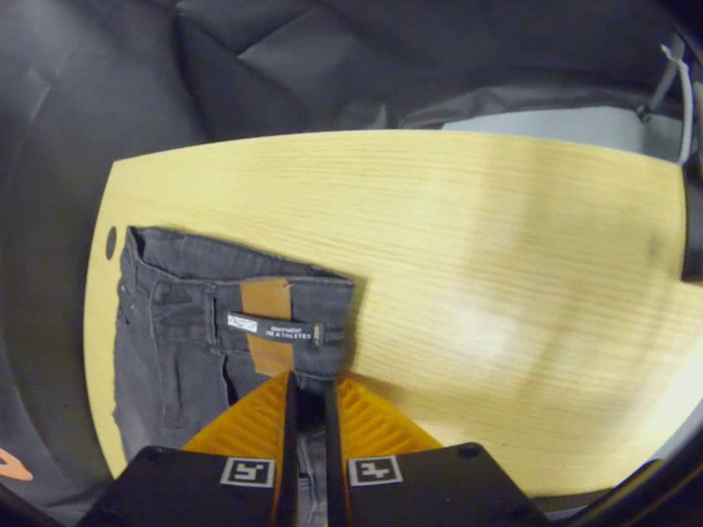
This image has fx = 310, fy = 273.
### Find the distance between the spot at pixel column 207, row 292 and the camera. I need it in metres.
0.171 metres

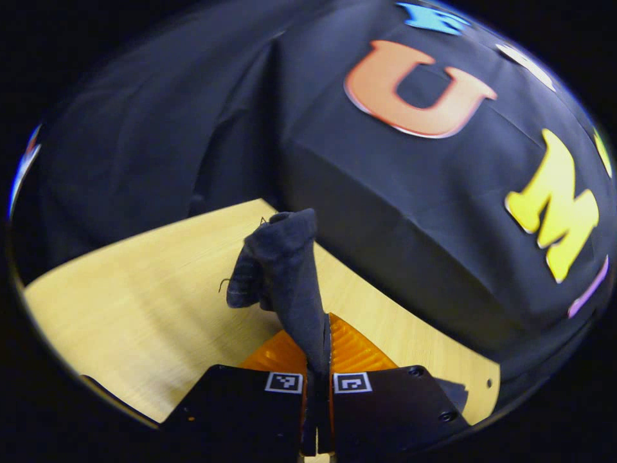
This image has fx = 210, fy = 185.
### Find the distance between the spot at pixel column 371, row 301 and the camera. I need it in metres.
0.390 metres

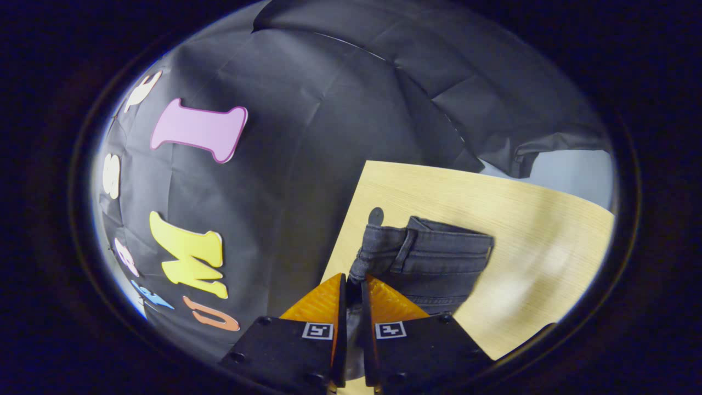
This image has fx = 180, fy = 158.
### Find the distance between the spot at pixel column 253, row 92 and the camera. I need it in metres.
0.318 metres

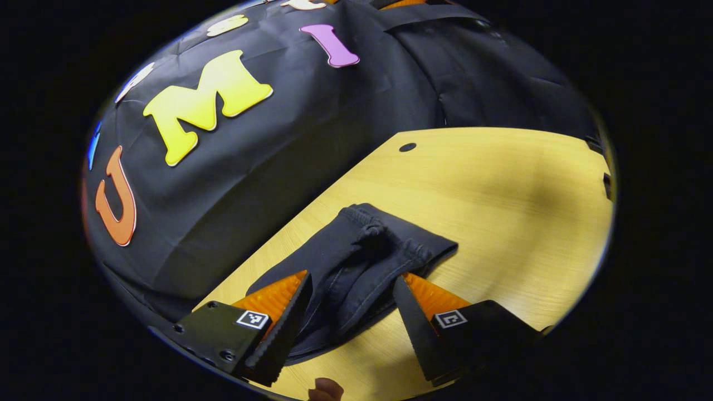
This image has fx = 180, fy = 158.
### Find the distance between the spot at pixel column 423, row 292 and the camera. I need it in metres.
0.098 metres

